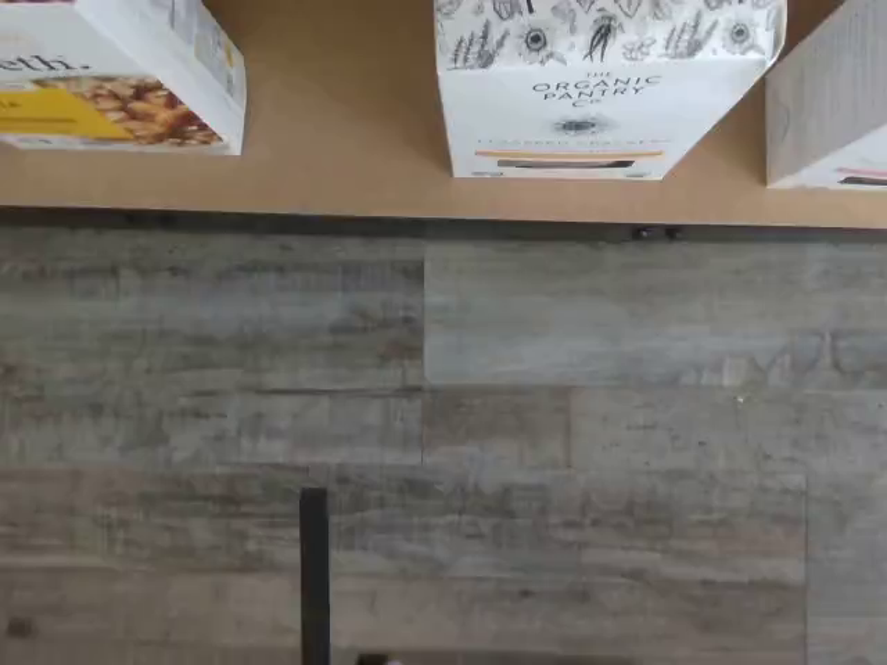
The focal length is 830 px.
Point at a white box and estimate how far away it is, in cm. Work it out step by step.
Position in the image: (575, 85)
Endpoints: (440, 90), (749, 90)
Size in pixels = 749 - 440 = 309 px
Physical size: about 12.1 cm
Depth = focal length * physical size / size in pixels = 830 * 12.1 / 309 = 32.5 cm
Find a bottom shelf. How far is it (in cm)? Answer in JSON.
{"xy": [345, 173], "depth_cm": 48.3}
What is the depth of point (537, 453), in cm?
54.8
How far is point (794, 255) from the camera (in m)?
0.55
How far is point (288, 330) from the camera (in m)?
0.56
